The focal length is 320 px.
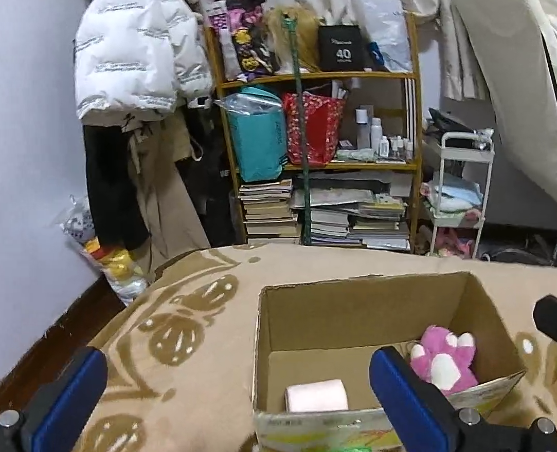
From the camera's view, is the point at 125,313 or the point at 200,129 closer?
the point at 125,313

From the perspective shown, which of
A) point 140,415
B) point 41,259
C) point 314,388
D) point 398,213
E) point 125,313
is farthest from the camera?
point 398,213

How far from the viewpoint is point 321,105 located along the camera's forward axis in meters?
1.001

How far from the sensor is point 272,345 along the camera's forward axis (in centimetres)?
36.2

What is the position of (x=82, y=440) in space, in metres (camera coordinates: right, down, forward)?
(-0.227, 0.253, 0.257)

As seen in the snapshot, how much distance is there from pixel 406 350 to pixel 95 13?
104.1 cm

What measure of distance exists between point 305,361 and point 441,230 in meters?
1.136

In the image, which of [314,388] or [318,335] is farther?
[318,335]

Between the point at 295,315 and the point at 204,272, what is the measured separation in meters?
0.282

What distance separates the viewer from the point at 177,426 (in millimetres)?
286

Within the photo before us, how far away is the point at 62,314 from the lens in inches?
39.37

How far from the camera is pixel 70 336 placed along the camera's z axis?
100.9 cm

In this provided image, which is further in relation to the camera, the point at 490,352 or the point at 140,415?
the point at 140,415

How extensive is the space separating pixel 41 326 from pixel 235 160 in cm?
96.9

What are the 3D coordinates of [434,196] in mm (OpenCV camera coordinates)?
(529, -108, 983)

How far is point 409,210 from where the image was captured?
45.82 inches

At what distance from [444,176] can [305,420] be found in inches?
43.04

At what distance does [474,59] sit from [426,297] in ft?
3.561

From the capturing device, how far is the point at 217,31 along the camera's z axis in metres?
0.909

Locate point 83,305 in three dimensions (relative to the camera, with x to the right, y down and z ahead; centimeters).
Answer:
(-80.1, 31.6, 110.0)

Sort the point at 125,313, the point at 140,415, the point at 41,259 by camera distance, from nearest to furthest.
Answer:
1. the point at 140,415
2. the point at 125,313
3. the point at 41,259

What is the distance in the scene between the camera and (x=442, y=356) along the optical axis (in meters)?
0.295

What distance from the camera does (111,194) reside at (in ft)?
3.099
